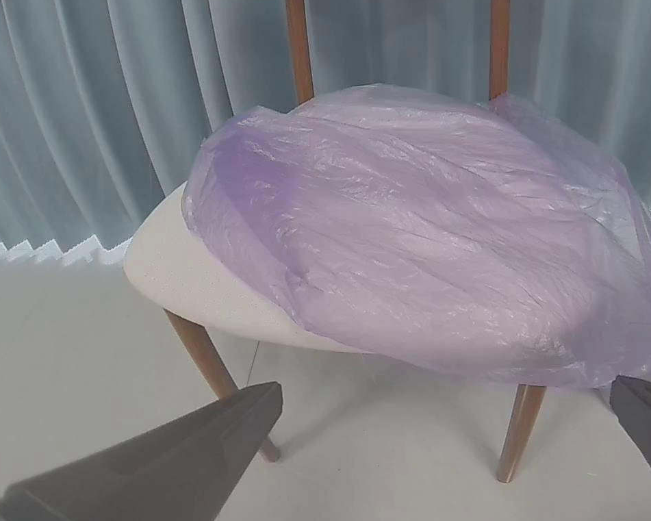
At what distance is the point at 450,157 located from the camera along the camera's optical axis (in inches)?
11.59

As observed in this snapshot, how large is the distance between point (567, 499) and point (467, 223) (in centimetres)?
49.2

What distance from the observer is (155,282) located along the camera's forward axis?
291mm

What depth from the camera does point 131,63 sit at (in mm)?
664

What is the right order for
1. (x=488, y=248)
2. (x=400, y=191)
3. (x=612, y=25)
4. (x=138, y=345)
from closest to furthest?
(x=488, y=248) < (x=400, y=191) < (x=612, y=25) < (x=138, y=345)

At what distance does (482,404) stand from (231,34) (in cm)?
80.0

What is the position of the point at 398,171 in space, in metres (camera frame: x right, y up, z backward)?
(0.058, 0.073, -0.281)

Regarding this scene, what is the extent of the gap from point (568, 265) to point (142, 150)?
3.208 ft

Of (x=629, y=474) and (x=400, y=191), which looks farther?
(x=629, y=474)

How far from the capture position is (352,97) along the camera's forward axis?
0.393 m

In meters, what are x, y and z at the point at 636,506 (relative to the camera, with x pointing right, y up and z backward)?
(0.421, -0.399, -0.340)

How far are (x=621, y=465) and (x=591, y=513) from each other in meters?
0.097

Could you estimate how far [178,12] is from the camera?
2.040ft

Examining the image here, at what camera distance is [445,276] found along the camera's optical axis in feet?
0.672

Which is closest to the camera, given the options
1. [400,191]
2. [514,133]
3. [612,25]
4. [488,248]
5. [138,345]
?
[488,248]

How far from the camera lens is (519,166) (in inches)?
10.55

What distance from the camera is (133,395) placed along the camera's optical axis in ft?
2.529

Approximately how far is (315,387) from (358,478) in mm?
191

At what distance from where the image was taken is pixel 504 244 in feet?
0.691

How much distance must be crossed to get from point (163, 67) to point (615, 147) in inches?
41.01

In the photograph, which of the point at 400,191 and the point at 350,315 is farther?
the point at 400,191

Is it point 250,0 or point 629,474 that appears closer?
point 629,474

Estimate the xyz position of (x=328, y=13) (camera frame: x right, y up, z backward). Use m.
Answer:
(-0.020, 0.425, -0.541)
